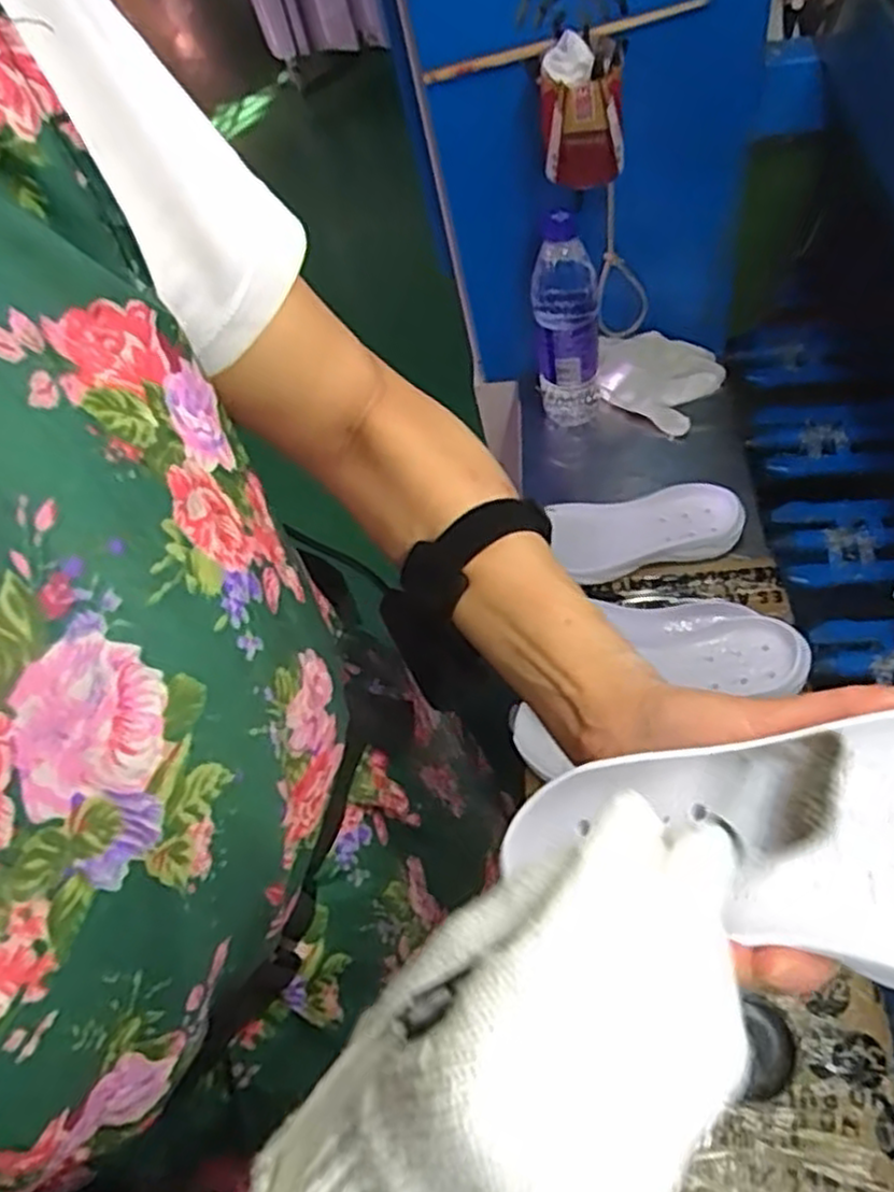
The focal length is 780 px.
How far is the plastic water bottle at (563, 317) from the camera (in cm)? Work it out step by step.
Opposite edges: (557, 210), (571, 426)
Physical size ≈ 21.5 cm
Size in the image = √((571 − 557)² + (426 − 210)²) = 216 px
Depth = focal length × physical size / size in the image = 780 × 21.5 / 216 = 77.6 cm
